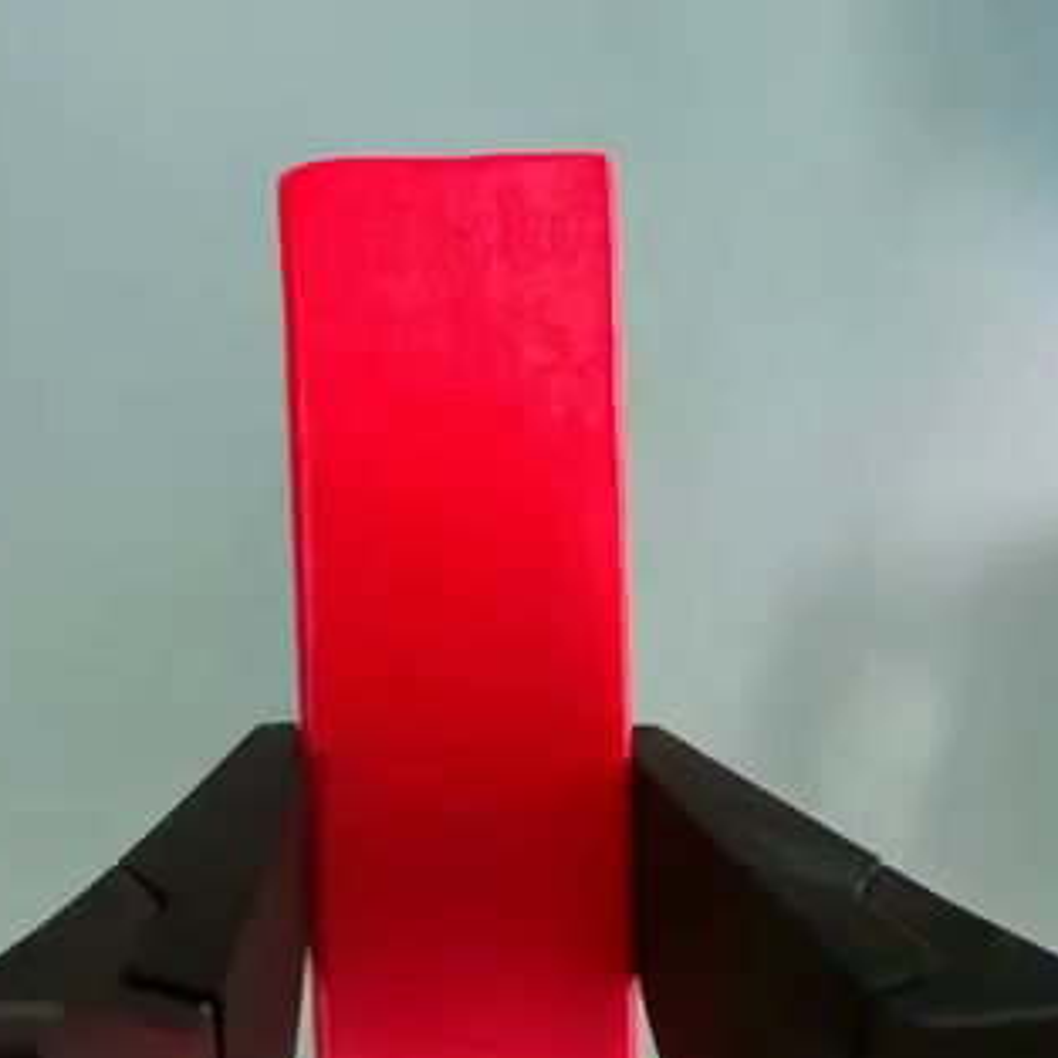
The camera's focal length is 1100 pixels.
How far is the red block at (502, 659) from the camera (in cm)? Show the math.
Real size ~ 2.6 cm
Opposite edges: (303, 668), (624, 655)
Size in pixels = sqrt((624 - 303)**2 + (668 - 655)**2) = 321 px
Depth = focal length * real size / size in pixels = 1100 * 2.6 / 321 = 8.9 cm
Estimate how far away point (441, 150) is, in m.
0.192
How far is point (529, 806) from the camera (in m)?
0.089
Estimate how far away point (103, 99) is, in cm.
17.7
